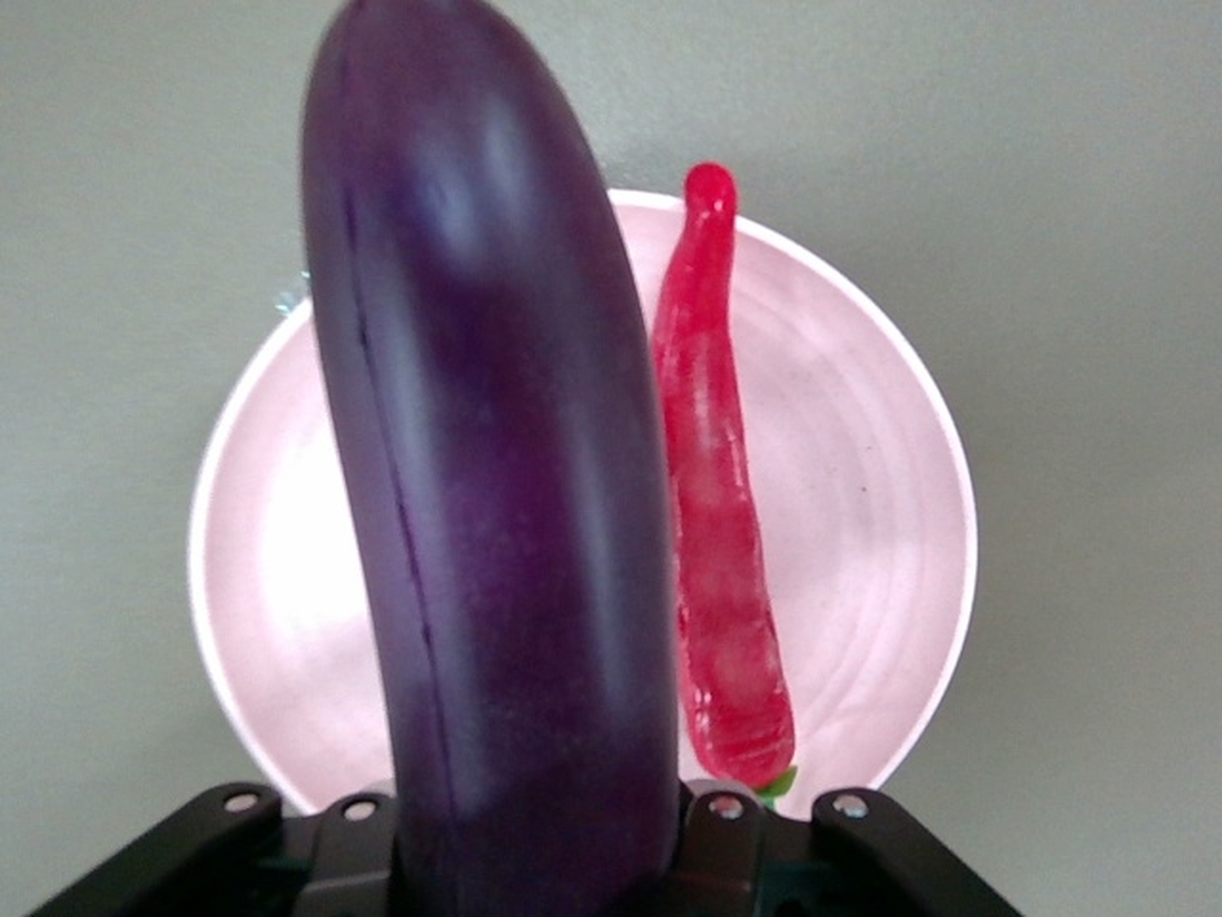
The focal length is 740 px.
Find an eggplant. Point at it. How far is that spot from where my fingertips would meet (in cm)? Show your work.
Where the fingertips would meet: pixel (570, 746), depth ≈ 16.4 cm
Eggplant: pixel (497, 478), depth ≈ 7.2 cm
Forward = object depth − fingertip depth = 7.2 − 16.4 = -9.2 cm
Right of the fingertips ≈ -0.1 cm
Down from the fingertips ≈ -6.1 cm
Total distance = √(forward² + right² + down²) = √((-9.2)² + (-0.1)² + (-6.1)²) = 11.0 cm
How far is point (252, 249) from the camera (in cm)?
18.8
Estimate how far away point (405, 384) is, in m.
0.070
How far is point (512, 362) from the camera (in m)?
0.071
